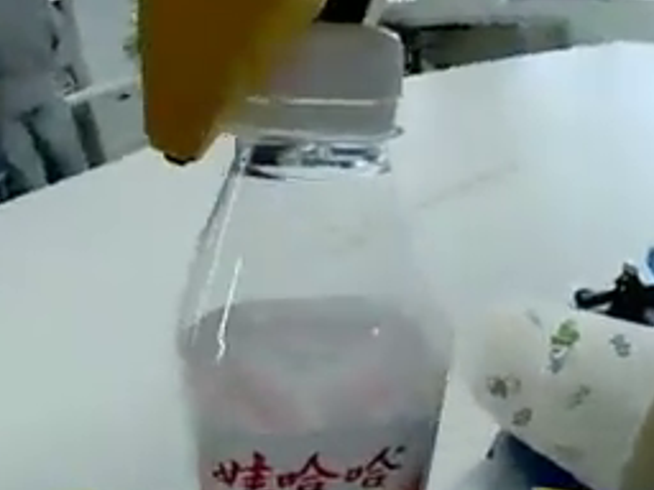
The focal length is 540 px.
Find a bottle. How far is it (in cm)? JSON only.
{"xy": [310, 335], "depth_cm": 8.9}
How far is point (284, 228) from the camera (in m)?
0.089
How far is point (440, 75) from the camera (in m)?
1.139
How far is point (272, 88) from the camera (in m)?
0.081
